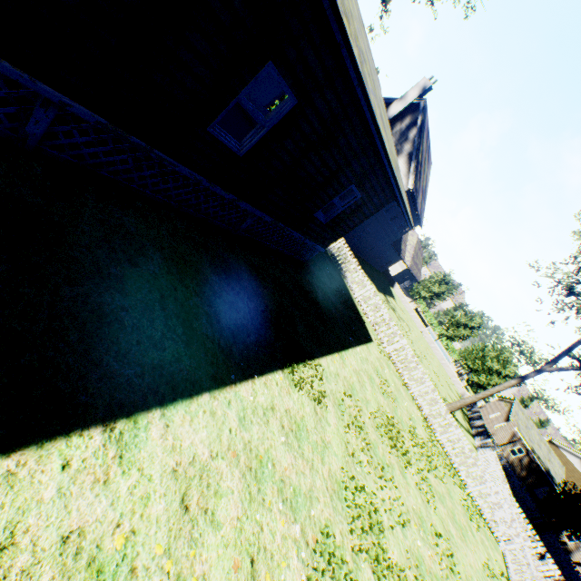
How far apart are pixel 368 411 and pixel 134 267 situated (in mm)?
8276

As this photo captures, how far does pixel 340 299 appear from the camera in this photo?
585 inches

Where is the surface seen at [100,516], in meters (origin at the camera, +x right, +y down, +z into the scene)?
(-1.83, 2.17, 2.79)

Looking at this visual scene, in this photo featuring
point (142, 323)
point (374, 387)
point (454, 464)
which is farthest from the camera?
point (454, 464)

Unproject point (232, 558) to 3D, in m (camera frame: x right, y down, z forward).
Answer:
(-0.71, 3.30, 3.57)

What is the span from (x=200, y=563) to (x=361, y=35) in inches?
423

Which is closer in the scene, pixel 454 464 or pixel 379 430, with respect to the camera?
pixel 379 430

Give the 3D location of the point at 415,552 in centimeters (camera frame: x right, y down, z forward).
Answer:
(306, 643, 713)

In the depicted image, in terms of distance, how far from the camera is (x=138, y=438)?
3.45 m

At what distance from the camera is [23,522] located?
2.38m

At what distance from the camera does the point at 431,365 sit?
99.7ft

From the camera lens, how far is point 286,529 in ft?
14.6

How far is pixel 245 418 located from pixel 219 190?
4936mm

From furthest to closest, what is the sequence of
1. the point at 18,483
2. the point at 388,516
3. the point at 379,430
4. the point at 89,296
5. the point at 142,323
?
the point at 379,430
the point at 388,516
the point at 142,323
the point at 89,296
the point at 18,483

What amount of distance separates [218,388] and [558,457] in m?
63.8

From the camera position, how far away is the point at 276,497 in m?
4.62

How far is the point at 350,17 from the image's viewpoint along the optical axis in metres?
4.98

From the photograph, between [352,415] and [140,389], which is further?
[352,415]

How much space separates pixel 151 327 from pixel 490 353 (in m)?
54.5

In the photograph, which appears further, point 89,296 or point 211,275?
point 211,275

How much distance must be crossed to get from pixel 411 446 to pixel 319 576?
8.17 meters

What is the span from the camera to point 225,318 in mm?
6117

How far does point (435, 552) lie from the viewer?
798cm
